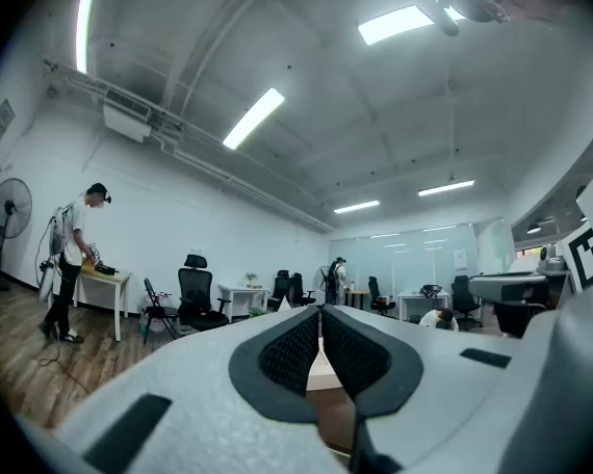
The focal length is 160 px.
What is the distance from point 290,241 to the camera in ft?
14.69

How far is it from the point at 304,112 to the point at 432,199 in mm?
3952

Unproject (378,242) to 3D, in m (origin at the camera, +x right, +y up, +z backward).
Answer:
(2.373, -0.188, -4.225)

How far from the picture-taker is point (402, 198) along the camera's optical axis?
397.5cm

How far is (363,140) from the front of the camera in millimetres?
2687

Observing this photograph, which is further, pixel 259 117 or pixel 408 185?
pixel 408 185

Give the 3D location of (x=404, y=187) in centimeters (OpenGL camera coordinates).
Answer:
(300.7, 138.4, -369.3)

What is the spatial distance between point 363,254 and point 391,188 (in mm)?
2111

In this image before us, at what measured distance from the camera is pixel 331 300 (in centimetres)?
347.5

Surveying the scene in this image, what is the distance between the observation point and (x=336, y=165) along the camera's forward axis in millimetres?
3576

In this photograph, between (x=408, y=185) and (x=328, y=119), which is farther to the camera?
(x=408, y=185)

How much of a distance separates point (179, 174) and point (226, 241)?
5.364ft

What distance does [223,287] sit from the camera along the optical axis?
2.88 meters

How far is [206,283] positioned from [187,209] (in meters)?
1.52

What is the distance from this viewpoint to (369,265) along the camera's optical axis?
166.12 inches

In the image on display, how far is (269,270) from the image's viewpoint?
12.854ft

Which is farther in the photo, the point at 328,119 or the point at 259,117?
the point at 328,119

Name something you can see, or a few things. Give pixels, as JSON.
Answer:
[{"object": "box", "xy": [321, 372]}]
